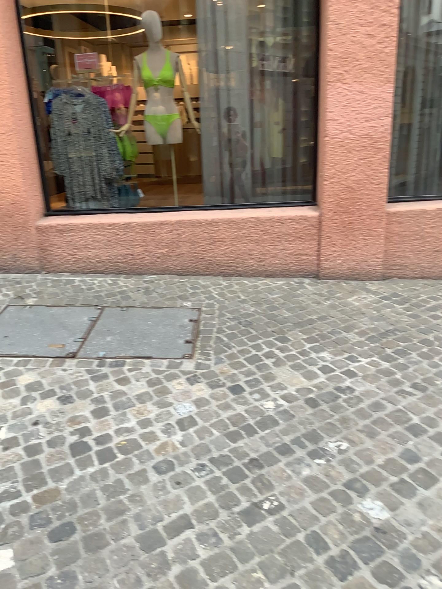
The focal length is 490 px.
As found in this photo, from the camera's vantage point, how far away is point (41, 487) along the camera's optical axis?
6.39 feet

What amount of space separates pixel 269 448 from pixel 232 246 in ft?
7.29

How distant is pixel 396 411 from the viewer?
237cm

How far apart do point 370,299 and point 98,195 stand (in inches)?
101

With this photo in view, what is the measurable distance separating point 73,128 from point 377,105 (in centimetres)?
258

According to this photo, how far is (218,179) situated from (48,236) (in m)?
1.54

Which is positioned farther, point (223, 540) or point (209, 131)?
point (209, 131)

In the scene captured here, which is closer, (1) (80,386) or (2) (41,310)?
(1) (80,386)

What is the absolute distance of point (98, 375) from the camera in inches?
107

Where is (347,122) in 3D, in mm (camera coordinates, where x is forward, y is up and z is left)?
(3688, 1251, -960)

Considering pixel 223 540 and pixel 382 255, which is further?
pixel 382 255

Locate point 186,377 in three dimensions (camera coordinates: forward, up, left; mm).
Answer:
(2684, -490, 184)

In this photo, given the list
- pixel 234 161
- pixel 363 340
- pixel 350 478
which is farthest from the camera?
pixel 234 161

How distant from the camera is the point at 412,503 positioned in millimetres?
1844

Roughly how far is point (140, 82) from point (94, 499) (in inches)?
136

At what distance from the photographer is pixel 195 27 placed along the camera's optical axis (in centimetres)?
403

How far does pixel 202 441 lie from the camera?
2191mm

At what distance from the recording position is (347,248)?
4.02 meters

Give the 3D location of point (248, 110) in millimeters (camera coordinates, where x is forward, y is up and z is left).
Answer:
(4203, 1524, -245)

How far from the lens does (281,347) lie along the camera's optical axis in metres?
2.98

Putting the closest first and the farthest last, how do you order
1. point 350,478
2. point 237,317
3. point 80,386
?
point 350,478 < point 80,386 < point 237,317

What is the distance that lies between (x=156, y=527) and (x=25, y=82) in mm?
3613

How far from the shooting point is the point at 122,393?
2.55m
